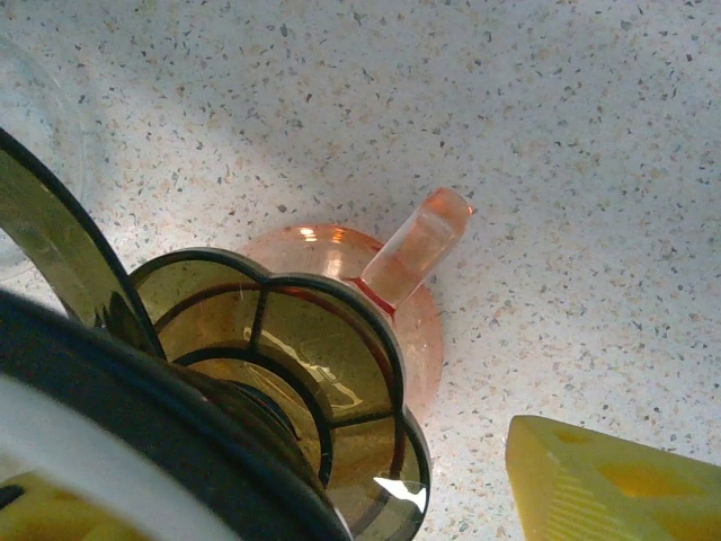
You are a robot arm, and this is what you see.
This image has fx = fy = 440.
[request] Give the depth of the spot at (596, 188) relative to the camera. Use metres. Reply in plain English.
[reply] The range from the camera to the spot at (596, 188) is 0.180 metres.
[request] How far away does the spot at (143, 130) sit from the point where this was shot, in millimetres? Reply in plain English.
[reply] Measured from the camera, the spot at (143, 130) is 196 millimetres away.
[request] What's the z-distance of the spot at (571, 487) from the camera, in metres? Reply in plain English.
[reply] The depth of the spot at (571, 487) is 0.066 metres.
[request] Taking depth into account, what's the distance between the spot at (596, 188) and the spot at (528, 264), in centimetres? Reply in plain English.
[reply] The estimated distance from the spot at (528, 264) to the spot at (596, 188) is 4.1 centimetres.
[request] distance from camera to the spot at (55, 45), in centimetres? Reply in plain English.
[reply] Looking through the camera, the spot at (55, 45) is about 19.5 centimetres away.
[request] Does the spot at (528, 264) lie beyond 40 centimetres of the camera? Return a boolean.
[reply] False
